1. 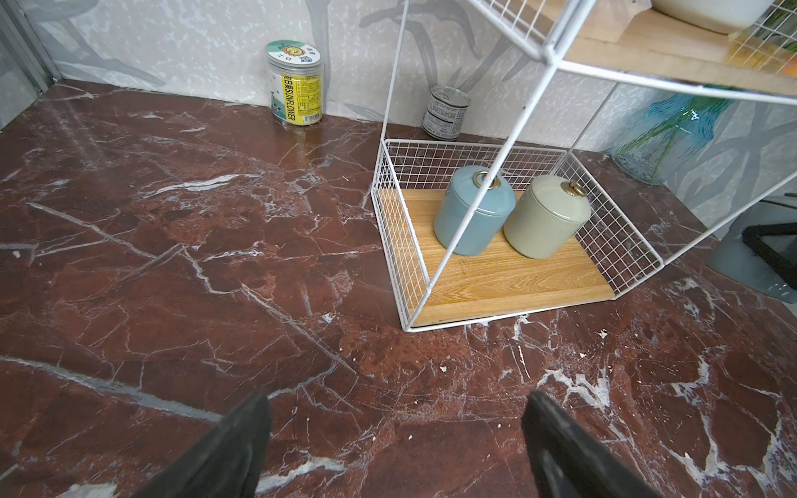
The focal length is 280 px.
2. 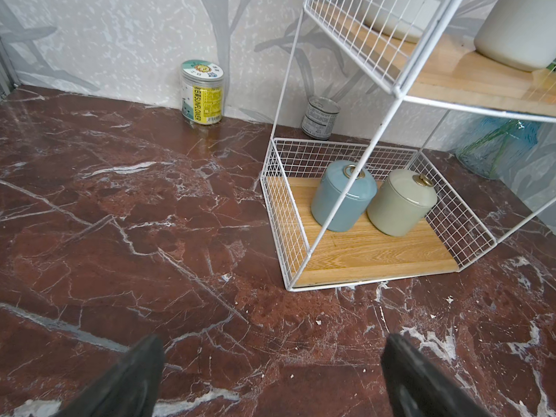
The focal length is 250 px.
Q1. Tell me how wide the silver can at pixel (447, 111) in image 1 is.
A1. ~66 millimeters

